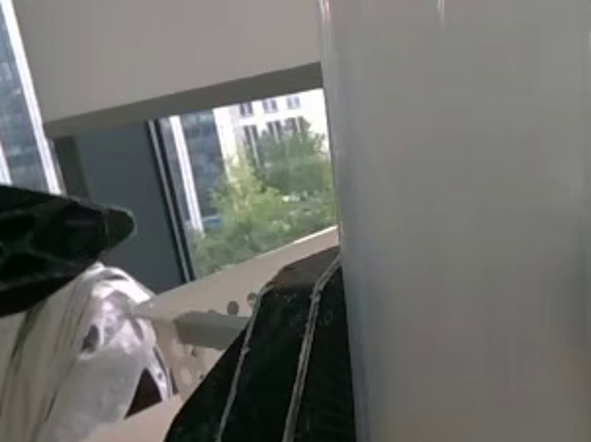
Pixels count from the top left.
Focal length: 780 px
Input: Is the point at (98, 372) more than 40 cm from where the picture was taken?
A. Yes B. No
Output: A
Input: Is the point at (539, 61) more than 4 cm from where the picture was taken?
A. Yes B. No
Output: A
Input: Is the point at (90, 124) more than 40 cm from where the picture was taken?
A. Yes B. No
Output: A
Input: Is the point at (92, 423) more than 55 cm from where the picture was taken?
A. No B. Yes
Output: B
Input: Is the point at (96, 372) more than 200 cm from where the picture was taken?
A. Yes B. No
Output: B
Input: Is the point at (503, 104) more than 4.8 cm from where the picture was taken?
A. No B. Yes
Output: B
